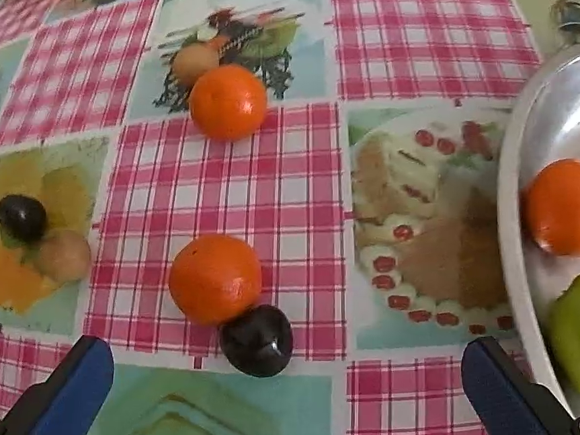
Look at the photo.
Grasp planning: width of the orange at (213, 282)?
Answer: 3.6 centimetres
